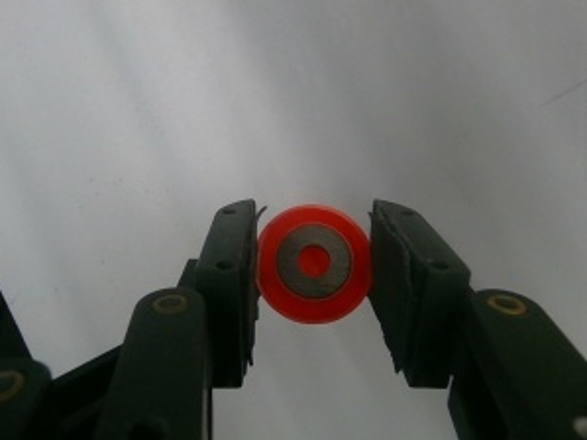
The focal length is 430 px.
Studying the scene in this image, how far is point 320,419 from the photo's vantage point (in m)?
0.155

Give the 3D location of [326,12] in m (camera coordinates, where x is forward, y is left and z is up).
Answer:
(0.161, -0.012, 0.078)

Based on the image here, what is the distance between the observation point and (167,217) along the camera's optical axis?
159 millimetres

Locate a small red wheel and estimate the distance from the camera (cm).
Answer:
(315, 266), 8.6 cm

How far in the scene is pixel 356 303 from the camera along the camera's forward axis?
8.6 centimetres

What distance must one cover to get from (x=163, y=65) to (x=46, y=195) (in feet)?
0.221

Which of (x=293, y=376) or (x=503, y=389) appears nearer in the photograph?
(x=503, y=389)

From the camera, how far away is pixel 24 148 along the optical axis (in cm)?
16.2

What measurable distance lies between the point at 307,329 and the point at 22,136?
13.2 centimetres

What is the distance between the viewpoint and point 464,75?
15.9 cm

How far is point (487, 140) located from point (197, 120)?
0.107 meters

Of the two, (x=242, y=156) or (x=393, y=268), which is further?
(x=242, y=156)

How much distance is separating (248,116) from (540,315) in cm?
12.1

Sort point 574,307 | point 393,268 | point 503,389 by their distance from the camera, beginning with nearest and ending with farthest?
point 503,389 < point 393,268 < point 574,307

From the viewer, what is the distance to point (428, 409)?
0.153m

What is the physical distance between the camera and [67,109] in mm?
163

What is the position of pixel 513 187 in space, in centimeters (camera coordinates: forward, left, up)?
(15.6, -7.9, 1.2)

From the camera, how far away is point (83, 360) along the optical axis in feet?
0.518
